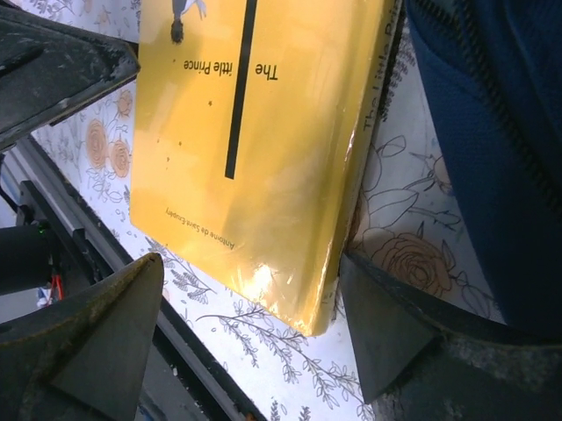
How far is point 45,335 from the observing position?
0.067 meters

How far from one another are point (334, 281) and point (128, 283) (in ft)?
0.264

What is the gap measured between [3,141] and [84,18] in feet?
0.634

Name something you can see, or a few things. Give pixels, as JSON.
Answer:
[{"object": "bag", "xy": [526, 132]}]

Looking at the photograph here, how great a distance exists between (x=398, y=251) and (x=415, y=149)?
0.037 m

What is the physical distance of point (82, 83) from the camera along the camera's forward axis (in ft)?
0.483

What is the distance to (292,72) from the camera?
0.144m

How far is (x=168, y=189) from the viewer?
206 mm

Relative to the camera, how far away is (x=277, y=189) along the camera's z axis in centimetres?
15.6

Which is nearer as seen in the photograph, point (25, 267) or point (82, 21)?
point (82, 21)

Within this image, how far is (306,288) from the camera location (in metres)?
0.154

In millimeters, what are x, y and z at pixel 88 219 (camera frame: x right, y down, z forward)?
(-171, 8, 324)

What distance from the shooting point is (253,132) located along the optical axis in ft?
0.528

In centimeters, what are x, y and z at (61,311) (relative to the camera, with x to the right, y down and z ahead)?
(-5.1, 2.3, 8.3)

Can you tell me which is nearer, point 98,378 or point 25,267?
point 98,378

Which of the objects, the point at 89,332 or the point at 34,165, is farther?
the point at 34,165

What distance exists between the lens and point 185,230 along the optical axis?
0.200 m

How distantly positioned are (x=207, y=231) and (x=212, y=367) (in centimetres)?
9.4
